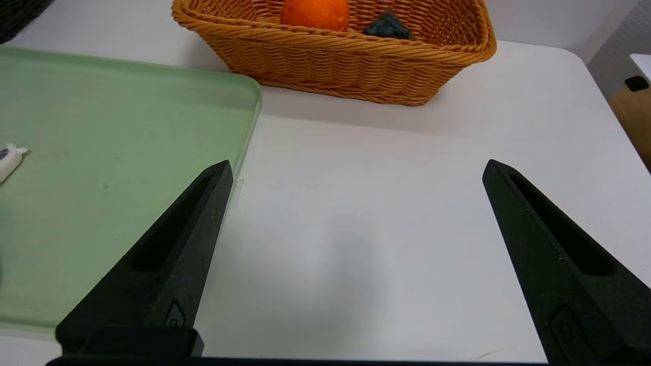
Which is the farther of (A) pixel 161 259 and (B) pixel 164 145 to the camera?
(B) pixel 164 145

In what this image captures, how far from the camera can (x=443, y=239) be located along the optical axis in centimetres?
27.3

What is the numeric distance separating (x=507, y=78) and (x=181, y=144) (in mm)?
395

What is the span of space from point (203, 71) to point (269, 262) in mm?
234

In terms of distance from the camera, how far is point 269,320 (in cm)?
22.3

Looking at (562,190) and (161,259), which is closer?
(161,259)

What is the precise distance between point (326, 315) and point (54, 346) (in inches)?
6.76

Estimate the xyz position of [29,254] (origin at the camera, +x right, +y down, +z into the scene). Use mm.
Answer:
(-216, 48, 238)

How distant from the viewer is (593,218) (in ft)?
0.98

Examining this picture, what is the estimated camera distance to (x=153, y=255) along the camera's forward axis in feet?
0.27

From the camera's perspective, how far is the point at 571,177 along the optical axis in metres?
0.33

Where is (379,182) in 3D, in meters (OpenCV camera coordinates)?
(0.047, -0.005, 0.305)

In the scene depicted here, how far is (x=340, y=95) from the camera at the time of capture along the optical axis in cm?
36.9

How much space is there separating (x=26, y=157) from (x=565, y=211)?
48.6 cm

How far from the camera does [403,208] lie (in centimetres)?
28.9

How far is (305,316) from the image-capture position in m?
0.23

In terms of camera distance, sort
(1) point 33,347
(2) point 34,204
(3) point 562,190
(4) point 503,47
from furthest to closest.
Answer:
(4) point 503,47 → (3) point 562,190 → (2) point 34,204 → (1) point 33,347

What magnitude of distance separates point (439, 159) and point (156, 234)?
0.29 m

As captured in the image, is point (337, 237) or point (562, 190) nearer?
point (337, 237)

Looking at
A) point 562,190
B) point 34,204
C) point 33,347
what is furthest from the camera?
point 562,190

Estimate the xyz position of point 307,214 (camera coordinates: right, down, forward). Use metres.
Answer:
(-0.017, 0.023, 0.278)

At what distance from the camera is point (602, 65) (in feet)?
3.98

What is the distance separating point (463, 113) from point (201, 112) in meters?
0.28
